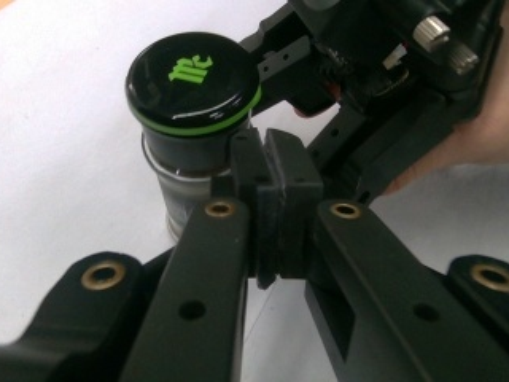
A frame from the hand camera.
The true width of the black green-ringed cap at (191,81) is 4.0 cm.
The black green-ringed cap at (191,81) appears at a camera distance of 10.4 cm.
